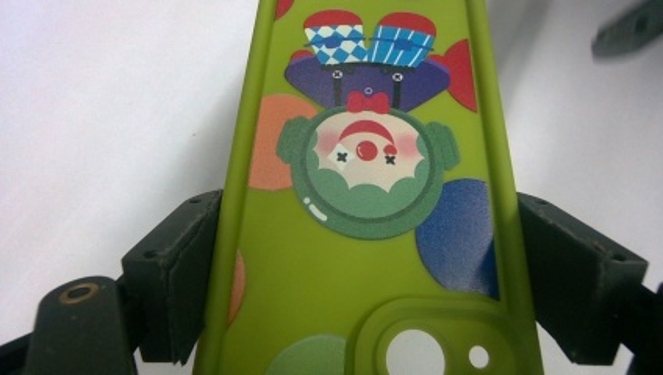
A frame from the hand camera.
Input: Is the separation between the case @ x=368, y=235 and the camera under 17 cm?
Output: yes
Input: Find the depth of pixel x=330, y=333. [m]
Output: 0.070 m
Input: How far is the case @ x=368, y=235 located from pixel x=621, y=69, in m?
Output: 0.220 m
